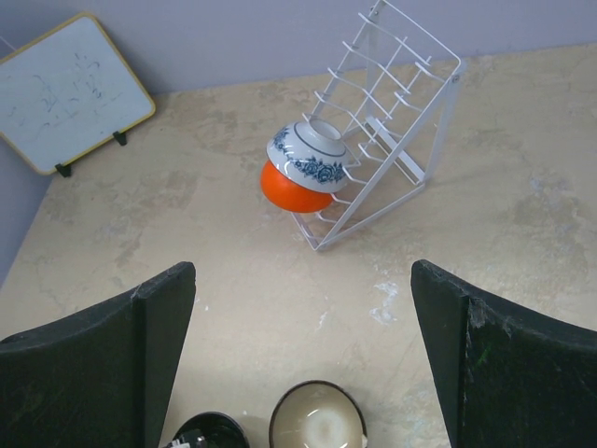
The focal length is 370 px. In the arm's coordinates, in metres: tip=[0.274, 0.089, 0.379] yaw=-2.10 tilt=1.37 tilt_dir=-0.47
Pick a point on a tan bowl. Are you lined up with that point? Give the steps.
Tan bowl: at (315, 414)
Where the gripper would land if lowered straight down: (390, 367)
Error right in the image ≈ -0.096 m
Error up in the image ≈ -0.054 m
Image right, in the arm's axes = (cos(yaw), sin(yaw)) = (cos(-2.10), sin(-2.10)) = (-0.505, -0.863)
Image up, in the arm's axes = (-sin(yaw), cos(yaw)) = (0.863, -0.505)
Move = error right × image right + error up × image up = -0.096 × (-0.505, -0.863) + (-0.054) × (0.863, -0.505) = (0.002, 0.110) m
Goal = tip + move = (0.274, 0.089) + (0.002, 0.110) = (0.276, 0.199) m
Length of the move = √(0.002² + 0.110²) = 0.110 m
Lined up (within 0.02 m)? 0.110 ≥ 0.02, so no
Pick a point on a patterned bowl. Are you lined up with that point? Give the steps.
Patterned bowl: at (308, 151)
Where the gripper would land if lowered straight down: (390, 367)
Error right in the image ≈ -0.058 m
Error up in the image ≈ 0.234 m
Image right, in the arm's axes = (cos(yaw), sin(yaw)) = (cos(-2.10), sin(-2.10)) = (-0.505, -0.863)
Image up, in the arm's axes = (-sin(yaw), cos(yaw)) = (0.863, -0.505)
Move = error right × image right + error up × image up = -0.058 × (-0.505, -0.863) + 0.234 × (0.863, -0.505) = (0.231, -0.068) m
Goal = tip + move = (0.274, 0.089) + (0.231, -0.068) = (0.505, 0.021) m
Length of the move = √(0.231² + (-0.068)²) = 0.241 m
Lined up (within 0.02 m)? 0.241 ≥ 0.02, so no
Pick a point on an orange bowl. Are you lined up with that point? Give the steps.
Orange bowl: at (284, 193)
Where the gripper would land if lowered straight down: (390, 367)
Error right in the image ≈ -0.101 m
Error up in the image ≈ 0.204 m
Image right, in the arm's axes = (cos(yaw), sin(yaw)) = (cos(-2.10), sin(-2.10)) = (-0.505, -0.863)
Image up, in the arm's axes = (-sin(yaw), cos(yaw)) = (0.863, -0.505)
Move = error right × image right + error up × image up = -0.101 × (-0.505, -0.863) + 0.204 × (0.863, -0.505) = (0.227, -0.016) m
Goal = tip + move = (0.274, 0.089) + (0.227, -0.016) = (0.501, 0.073) m
Length of the move = √(0.227² + (-0.016)²) = 0.228 m
Lined up (within 0.02 m)? 0.228 ≥ 0.02, so no
